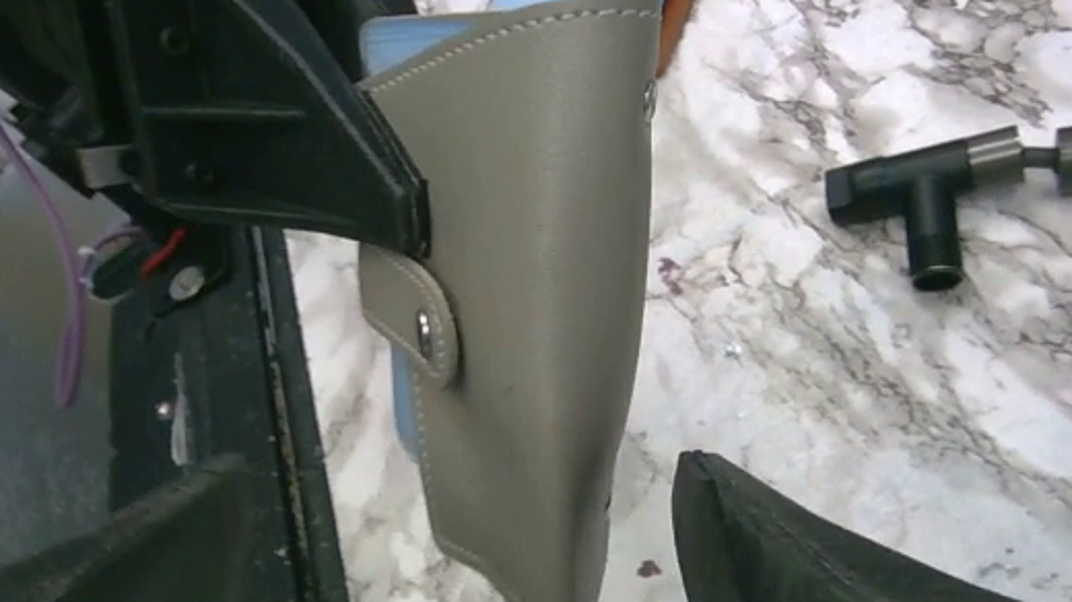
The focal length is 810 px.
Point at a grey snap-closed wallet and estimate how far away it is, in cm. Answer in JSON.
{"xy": [518, 116], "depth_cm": 12.5}
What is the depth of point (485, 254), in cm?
13.7
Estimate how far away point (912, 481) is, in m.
0.303
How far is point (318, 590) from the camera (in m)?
0.408
